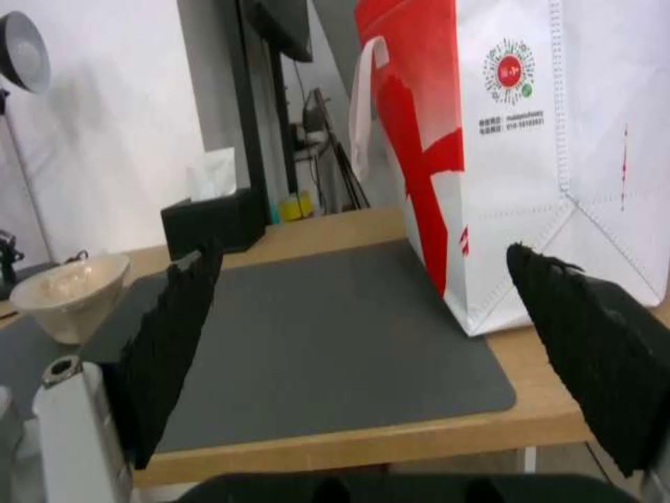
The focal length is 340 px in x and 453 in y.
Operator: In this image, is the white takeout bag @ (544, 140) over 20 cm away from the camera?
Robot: yes
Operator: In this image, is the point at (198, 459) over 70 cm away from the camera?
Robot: no
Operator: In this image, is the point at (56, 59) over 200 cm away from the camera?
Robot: no
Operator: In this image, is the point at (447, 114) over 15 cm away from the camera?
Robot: yes
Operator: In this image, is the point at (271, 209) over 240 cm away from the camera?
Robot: no
